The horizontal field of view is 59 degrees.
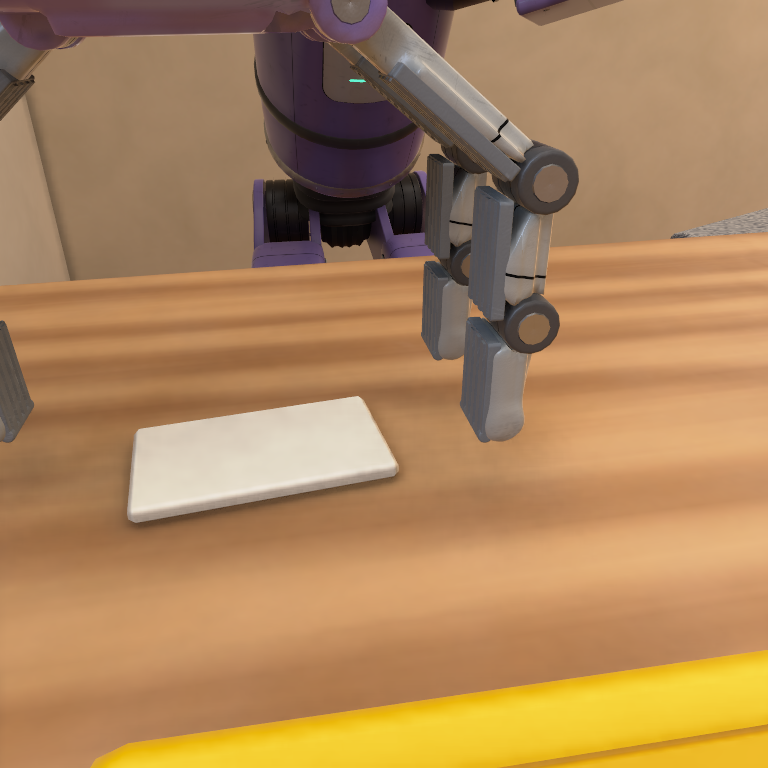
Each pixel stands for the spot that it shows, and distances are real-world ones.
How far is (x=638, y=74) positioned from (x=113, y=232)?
1.980 meters

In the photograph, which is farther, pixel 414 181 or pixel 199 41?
pixel 199 41

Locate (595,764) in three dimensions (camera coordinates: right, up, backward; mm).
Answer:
(26, -47, -84)

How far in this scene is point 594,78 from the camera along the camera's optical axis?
2444 millimetres

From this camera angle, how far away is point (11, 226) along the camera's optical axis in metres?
1.946

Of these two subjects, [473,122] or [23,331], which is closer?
[473,122]

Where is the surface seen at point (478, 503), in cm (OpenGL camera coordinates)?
(2.8, -3.5, -19.8)

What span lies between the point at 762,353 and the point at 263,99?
0.690 metres

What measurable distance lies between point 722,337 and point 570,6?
47.9cm

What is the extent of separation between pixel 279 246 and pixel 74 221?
175.4 cm

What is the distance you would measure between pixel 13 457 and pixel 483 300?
0.164m

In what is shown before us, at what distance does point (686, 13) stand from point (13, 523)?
2842 millimetres

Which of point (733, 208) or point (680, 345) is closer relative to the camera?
point (680, 345)

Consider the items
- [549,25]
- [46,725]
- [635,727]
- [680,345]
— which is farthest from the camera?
[549,25]

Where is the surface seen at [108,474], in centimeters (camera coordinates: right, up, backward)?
(-8.8, -2.9, -21.5)

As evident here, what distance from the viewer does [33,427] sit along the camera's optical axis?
242 millimetres

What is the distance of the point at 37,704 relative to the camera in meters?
0.141

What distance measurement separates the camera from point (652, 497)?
0.199 m

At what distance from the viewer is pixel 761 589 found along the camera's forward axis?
0.166 metres

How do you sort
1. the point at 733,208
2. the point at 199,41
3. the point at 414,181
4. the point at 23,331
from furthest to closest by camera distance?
the point at 733,208, the point at 199,41, the point at 414,181, the point at 23,331

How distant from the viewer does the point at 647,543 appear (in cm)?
18.1

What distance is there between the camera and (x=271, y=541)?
185 mm

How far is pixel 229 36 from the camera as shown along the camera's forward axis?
2.189 meters
